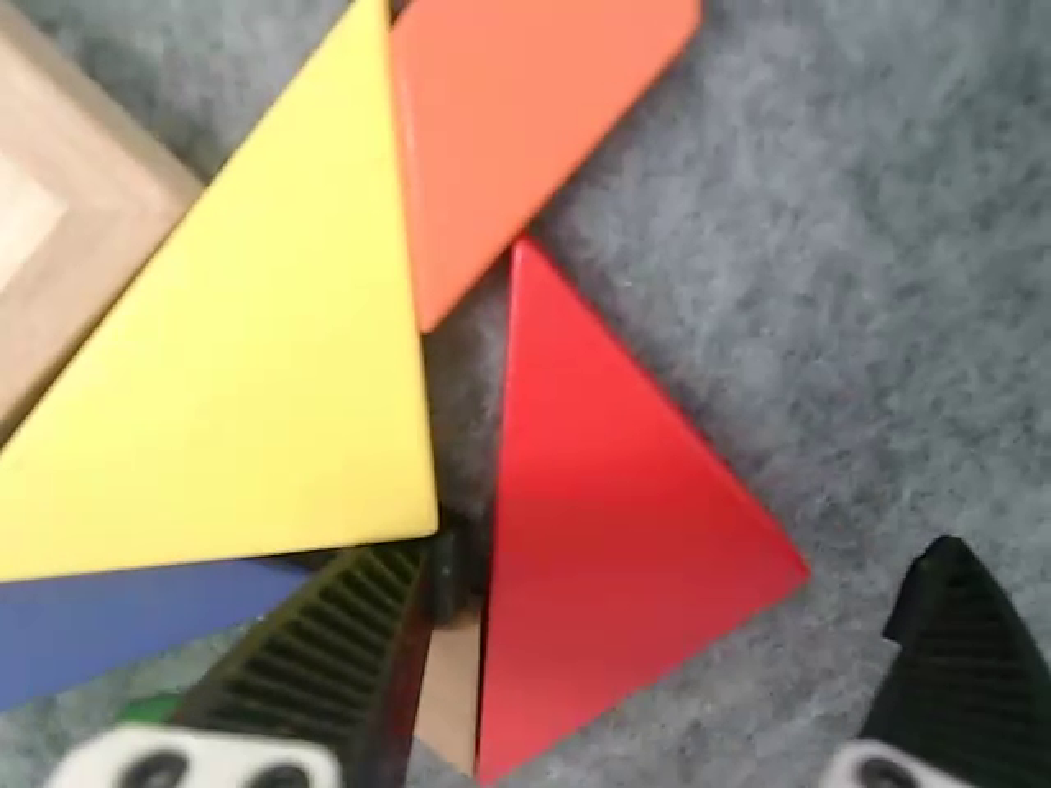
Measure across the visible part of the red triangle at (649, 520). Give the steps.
True size ≈ 4.3 cm
Endpoints: (495, 510), (782, 530)
Size in the image = √((782 − 495)² + (530 − 510)²) = 288 px
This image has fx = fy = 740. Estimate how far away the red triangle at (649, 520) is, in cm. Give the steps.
Depth = focal length × true size / size in the image = 740 × 4.3 / 288 = 11.0 cm
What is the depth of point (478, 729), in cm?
13.2
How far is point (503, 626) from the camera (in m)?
0.116
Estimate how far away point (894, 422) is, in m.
0.109
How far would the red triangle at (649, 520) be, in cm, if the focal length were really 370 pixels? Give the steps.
Depth = focal length × true size / size in the image = 370 × 4.3 / 288 = 5.5 cm
